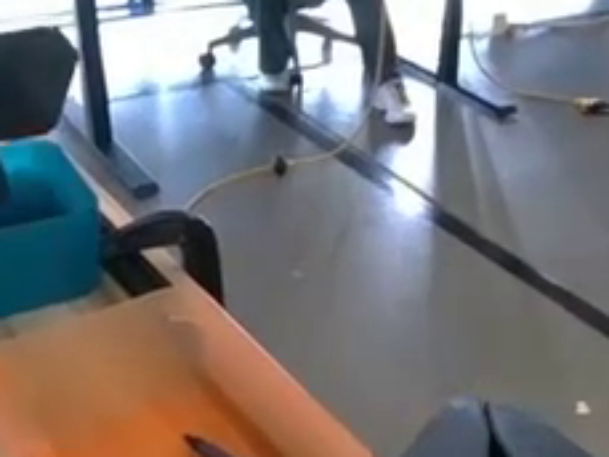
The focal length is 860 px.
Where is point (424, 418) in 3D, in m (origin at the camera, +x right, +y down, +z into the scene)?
(0.253, 0.398, 1.767)

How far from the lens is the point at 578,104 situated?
3.306m

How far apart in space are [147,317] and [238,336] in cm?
5.9

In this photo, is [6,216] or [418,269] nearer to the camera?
[6,216]

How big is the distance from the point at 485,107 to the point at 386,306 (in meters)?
1.434

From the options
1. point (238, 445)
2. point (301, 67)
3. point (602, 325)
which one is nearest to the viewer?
point (238, 445)

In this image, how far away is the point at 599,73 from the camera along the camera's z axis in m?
3.627

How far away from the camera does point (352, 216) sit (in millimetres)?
2542

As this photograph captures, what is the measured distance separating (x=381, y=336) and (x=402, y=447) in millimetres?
374

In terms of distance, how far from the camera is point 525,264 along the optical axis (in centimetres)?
229.7

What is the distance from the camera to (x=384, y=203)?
2.610 metres

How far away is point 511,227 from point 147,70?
1.766 meters

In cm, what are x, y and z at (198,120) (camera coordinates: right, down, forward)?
(-36.1, -37.5, 314.5)

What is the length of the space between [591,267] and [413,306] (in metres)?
0.544

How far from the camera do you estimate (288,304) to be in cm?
214.2

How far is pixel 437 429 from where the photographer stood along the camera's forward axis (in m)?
0.093

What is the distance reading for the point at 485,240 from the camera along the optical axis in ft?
7.921

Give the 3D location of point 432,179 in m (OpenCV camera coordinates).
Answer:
(0.417, -0.156, 2.759)

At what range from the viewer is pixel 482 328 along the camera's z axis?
2053 millimetres

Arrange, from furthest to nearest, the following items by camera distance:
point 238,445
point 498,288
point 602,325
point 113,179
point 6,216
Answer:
1. point 113,179
2. point 498,288
3. point 602,325
4. point 6,216
5. point 238,445

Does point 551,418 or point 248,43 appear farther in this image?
point 248,43

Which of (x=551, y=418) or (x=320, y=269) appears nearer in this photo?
(x=551, y=418)

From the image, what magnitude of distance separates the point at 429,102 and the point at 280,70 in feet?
1.908
